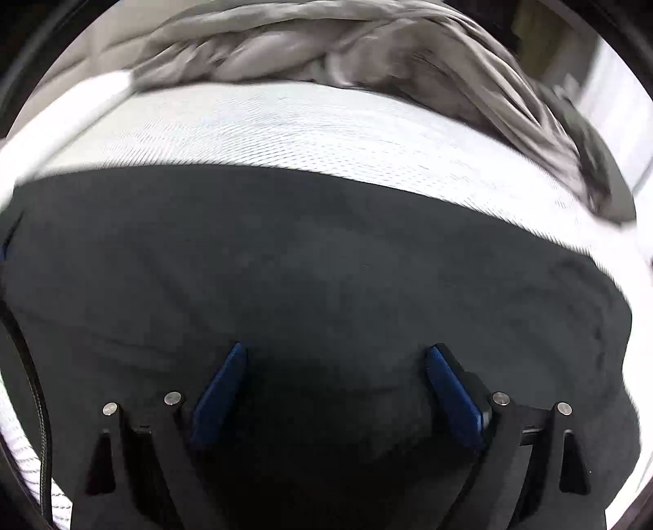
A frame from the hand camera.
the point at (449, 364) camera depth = 9.5cm
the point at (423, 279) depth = 14.8cm
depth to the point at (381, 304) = 13.4cm
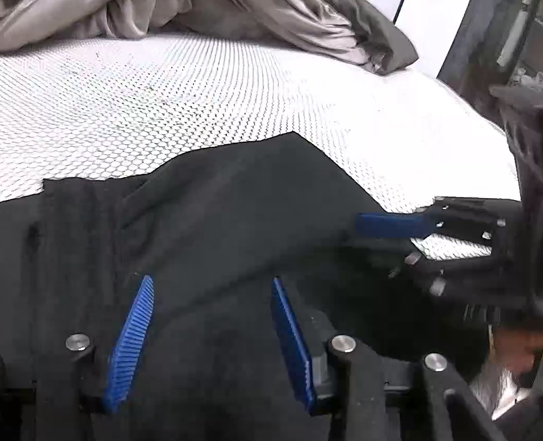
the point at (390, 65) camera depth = 86.9cm
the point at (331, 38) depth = 74.6cm
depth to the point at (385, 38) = 82.2cm
